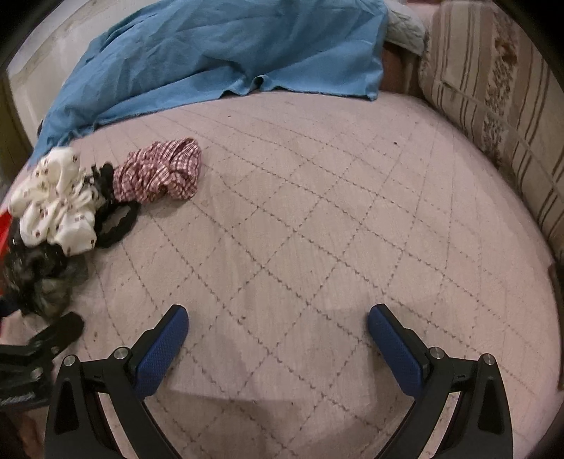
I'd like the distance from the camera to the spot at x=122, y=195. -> The camera is 14.6 cm from the spot at x=122, y=195.
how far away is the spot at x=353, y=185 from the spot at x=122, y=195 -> Somewhere around 19.4 cm.
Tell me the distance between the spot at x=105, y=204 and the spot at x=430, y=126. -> About 45.3 cm.
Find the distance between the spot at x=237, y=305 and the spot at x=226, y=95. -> About 36.6 cm, straight-line.
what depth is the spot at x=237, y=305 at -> 11.3 cm, roughly.
